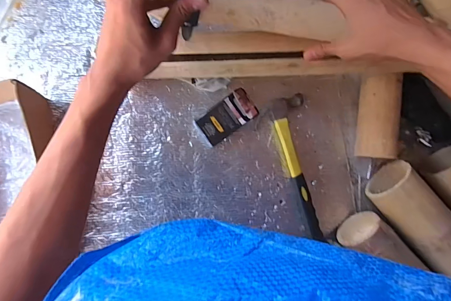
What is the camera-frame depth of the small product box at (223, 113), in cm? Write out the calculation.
Edge pixels: (201, 133), (250, 99)
Physical size across the line of sight ≈ 10.2 cm
Size in pixels = √((250 - 201)² + (133 - 99)²) = 60 px
Focal length ≈ 300 px
Depth = focal length × physical size / size in pixels = 300 × 10.2 / 60 = 51.0 cm
